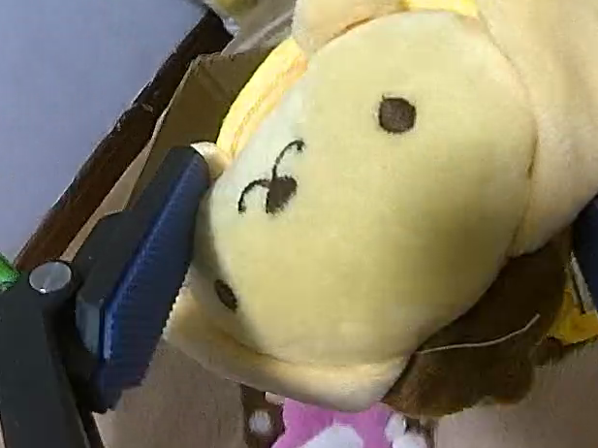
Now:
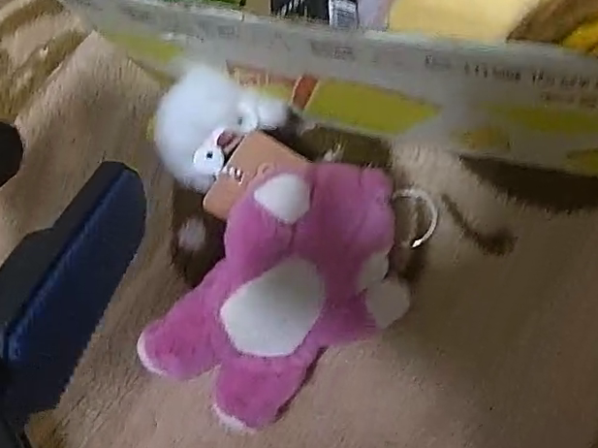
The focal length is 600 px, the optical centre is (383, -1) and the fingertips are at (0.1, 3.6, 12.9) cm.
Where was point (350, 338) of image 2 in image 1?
out of view
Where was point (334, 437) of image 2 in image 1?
out of view
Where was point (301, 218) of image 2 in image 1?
[338, 396]
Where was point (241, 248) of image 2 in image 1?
[296, 421]
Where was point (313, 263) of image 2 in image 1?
[351, 426]
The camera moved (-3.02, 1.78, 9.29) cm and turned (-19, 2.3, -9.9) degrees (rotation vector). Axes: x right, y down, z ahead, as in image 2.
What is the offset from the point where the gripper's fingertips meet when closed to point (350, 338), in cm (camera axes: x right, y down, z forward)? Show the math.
Match in image 1: out of view, so can't triangulate
Depth by eye ≈ 20.3 cm
Right of the camera ≈ -1.3 cm
Down from the camera ≈ 13.0 cm
Offset = (right, down, depth) − fingertips = (-1.3, 13.0, 20.3) − (0.1, 3.6, 12.9) = (-1.4, 9.4, 7.4) cm
Is that point where the fingertips would close? no
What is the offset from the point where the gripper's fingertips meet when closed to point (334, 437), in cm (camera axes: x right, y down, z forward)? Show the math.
Match in image 1: out of view, so can't triangulate
Depth by eye ≈ 19.4 cm
Right of the camera ≈ -2.0 cm
Down from the camera ≈ 17.7 cm
Offset = (right, down, depth) − fingertips = (-2.0, 17.7, 19.4) − (0.1, 3.6, 12.9) = (-2.1, 14.1, 6.5) cm
Is that point where the fingertips would close? no
